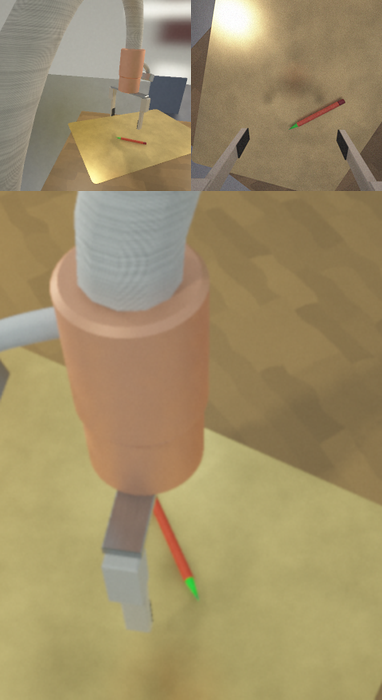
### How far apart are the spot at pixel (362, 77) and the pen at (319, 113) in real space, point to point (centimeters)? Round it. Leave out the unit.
8

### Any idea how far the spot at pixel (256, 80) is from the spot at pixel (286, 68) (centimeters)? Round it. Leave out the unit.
5

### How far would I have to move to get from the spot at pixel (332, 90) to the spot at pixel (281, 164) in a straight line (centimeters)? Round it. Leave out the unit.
16

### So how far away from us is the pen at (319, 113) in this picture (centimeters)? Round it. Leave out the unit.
19

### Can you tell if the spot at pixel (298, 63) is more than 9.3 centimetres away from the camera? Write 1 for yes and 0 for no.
1

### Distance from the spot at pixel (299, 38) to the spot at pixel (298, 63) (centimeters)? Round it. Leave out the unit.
3

